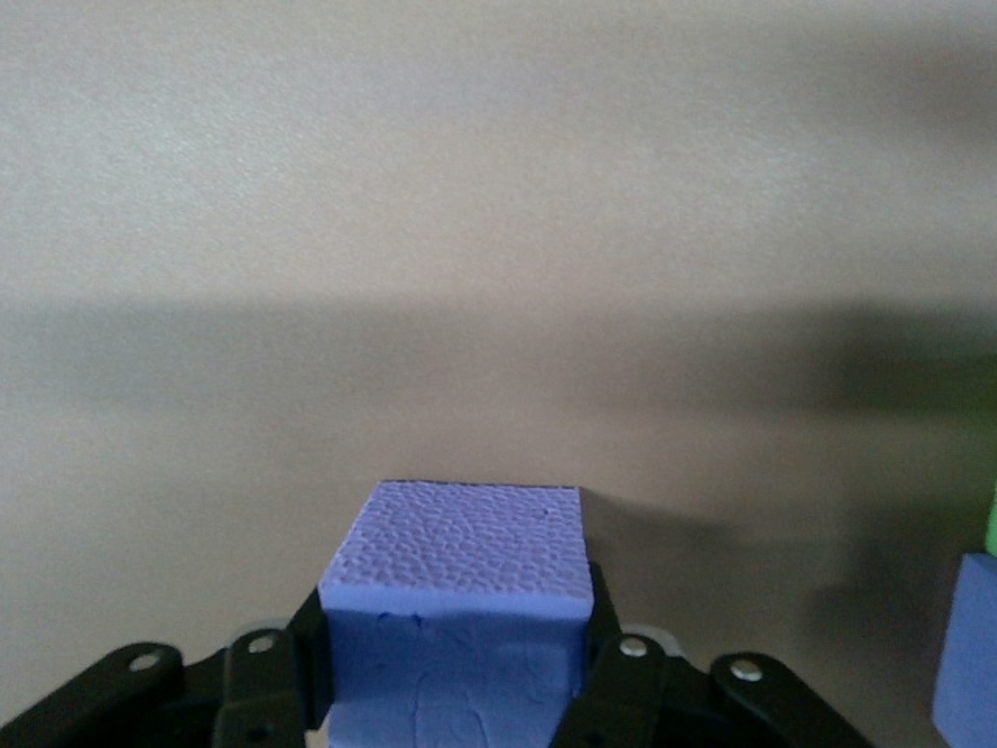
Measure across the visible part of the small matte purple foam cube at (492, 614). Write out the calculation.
Real span ≈ 5.4 cm
Endpoints: (326, 614), (589, 614)
Apparent span = 589 − 326 = 263 px
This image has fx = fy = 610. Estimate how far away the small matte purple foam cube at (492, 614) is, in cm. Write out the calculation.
Depth = focal length × real span / apparent span = 610 × 5.4 / 263 = 12.5 cm
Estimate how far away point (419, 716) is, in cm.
12.8
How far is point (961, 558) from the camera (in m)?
0.177
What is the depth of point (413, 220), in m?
0.164
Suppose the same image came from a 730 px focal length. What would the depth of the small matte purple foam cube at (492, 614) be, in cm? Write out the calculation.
Depth = focal length × real span / apparent span = 730 × 5.4 / 263 = 15.0 cm
